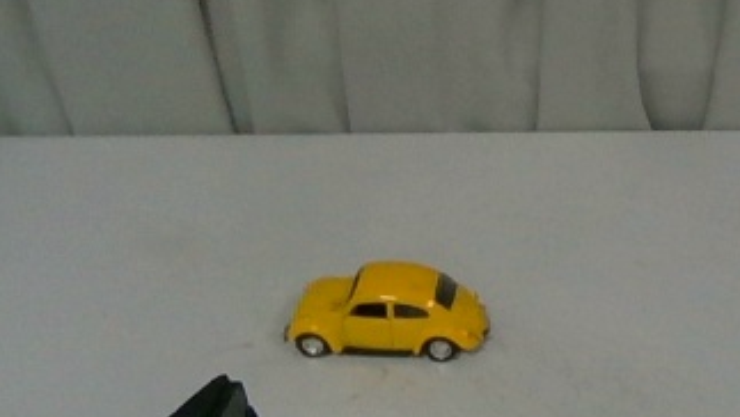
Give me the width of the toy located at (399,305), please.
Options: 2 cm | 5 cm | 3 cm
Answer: 5 cm
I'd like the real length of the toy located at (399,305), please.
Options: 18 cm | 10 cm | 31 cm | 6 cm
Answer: 10 cm
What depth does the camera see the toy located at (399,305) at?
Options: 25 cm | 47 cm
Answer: 47 cm
